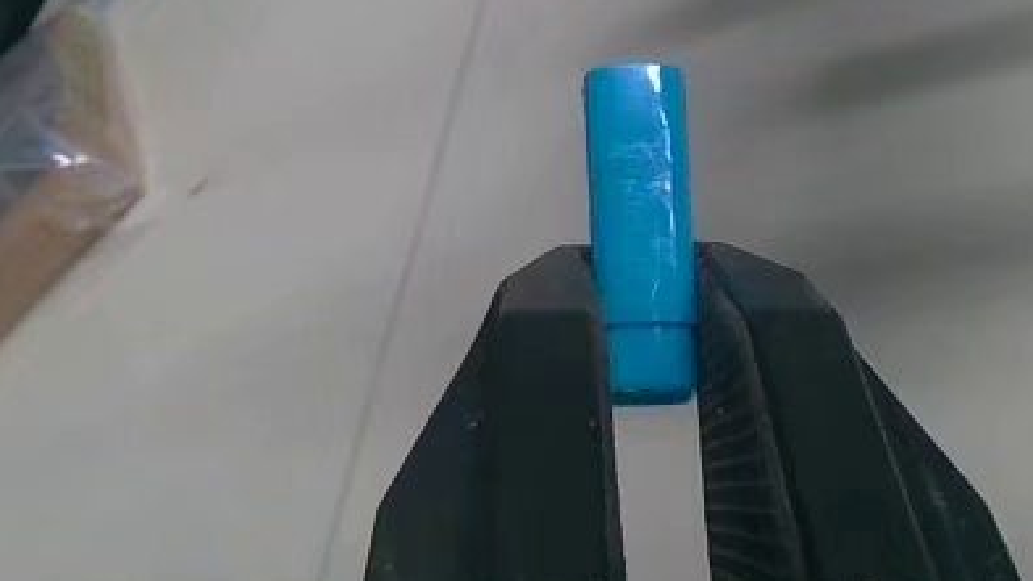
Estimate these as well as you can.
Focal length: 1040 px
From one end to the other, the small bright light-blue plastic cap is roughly 3.3 centimetres.
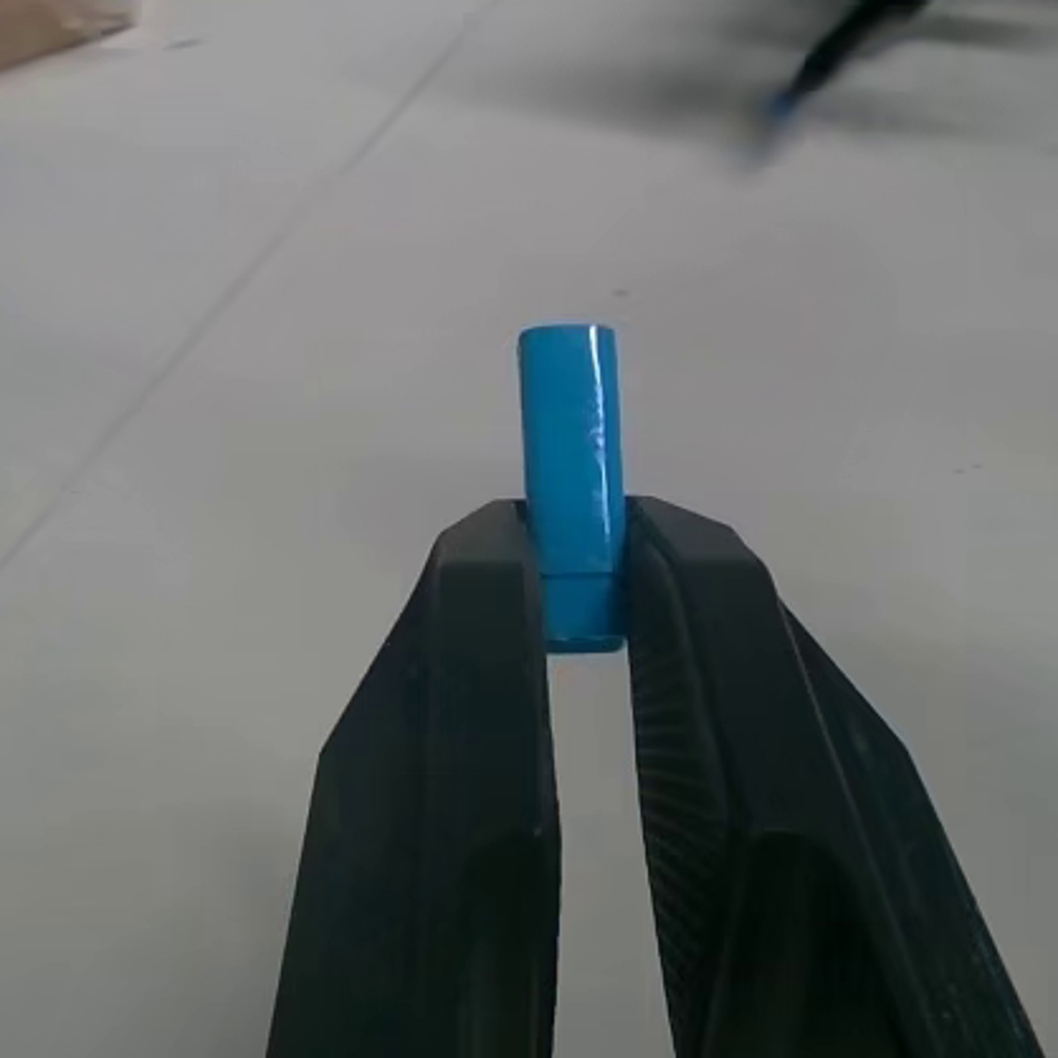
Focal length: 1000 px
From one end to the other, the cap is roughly 3.2 centimetres.
